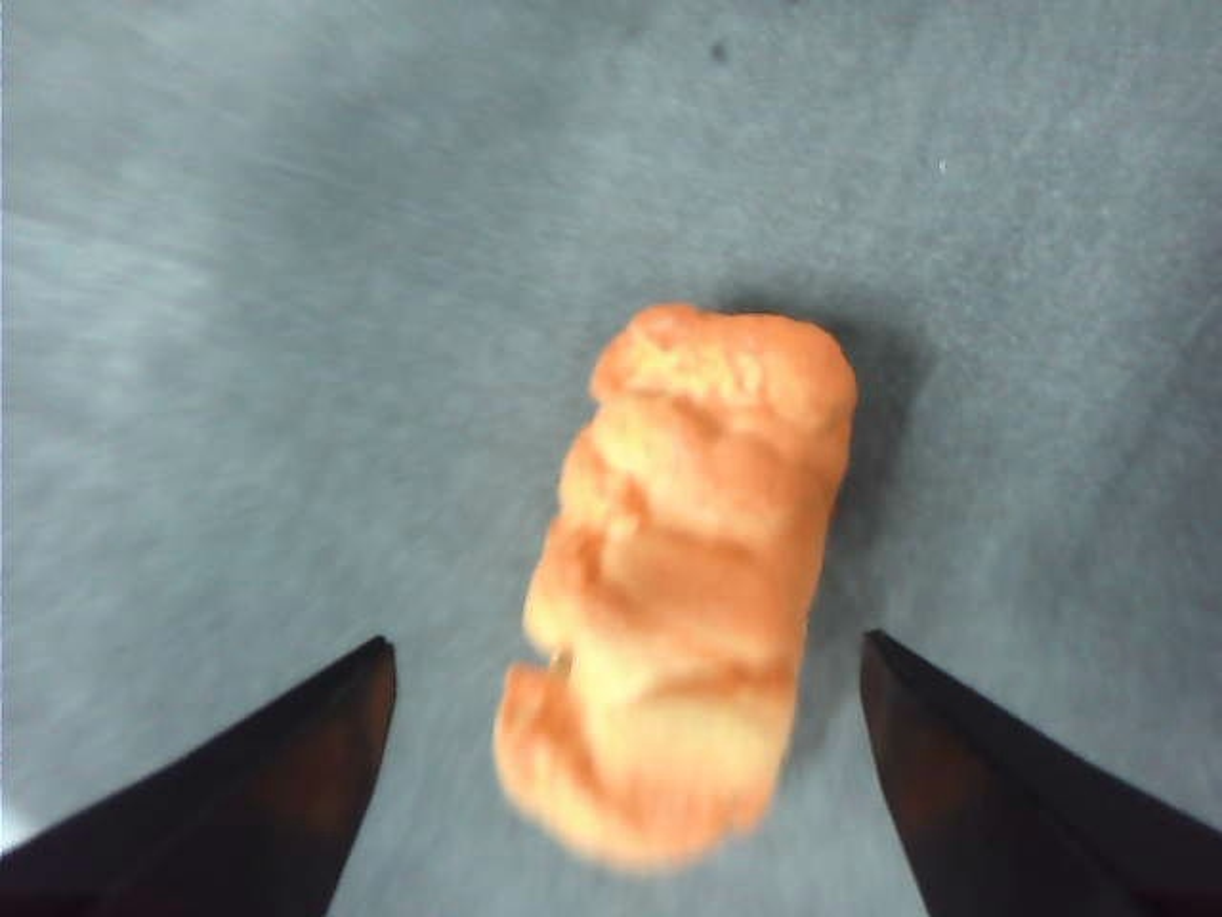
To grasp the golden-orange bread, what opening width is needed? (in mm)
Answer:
approx. 55 mm
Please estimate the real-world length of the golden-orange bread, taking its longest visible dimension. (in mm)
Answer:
approx. 109 mm
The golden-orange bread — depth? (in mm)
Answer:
approx. 158 mm
